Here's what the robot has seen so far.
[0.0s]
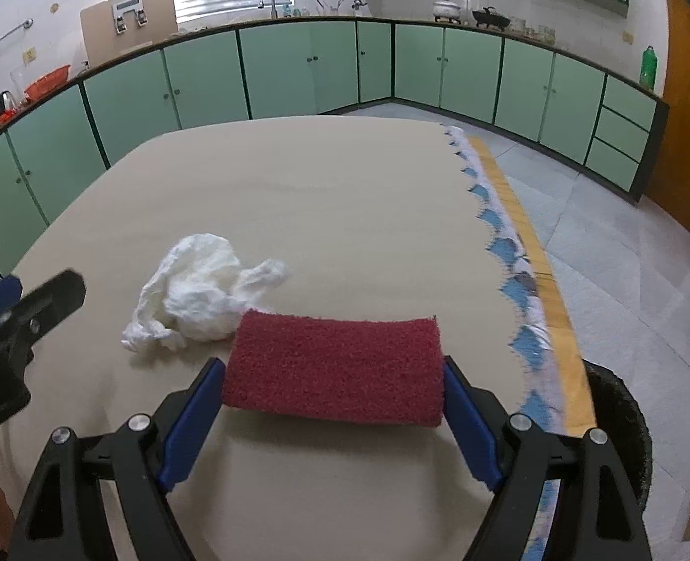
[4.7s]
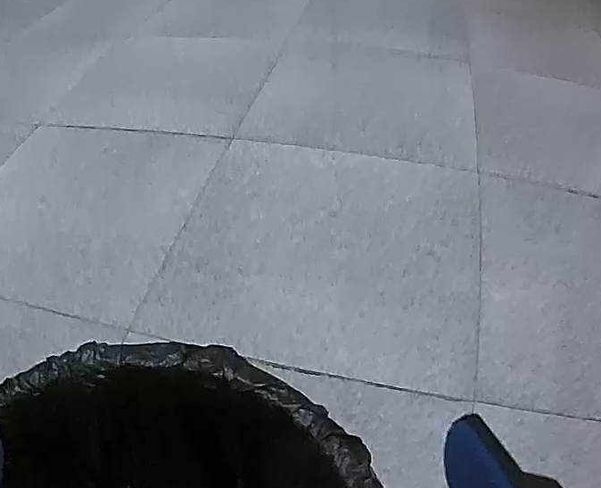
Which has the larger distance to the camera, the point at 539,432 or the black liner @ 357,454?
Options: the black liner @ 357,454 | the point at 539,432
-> the point at 539,432
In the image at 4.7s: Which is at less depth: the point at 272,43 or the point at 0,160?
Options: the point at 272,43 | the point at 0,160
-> the point at 0,160
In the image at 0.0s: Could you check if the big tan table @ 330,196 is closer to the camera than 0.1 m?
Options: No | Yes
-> No
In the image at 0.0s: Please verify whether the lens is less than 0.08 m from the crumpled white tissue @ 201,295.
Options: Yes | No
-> No
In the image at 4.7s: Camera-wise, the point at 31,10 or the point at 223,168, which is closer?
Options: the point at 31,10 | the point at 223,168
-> the point at 223,168
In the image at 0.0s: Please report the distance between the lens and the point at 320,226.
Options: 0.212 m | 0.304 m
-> 0.212 m
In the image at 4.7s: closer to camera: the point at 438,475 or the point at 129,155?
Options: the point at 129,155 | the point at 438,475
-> the point at 438,475
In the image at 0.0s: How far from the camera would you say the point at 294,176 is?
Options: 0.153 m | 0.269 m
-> 0.269 m
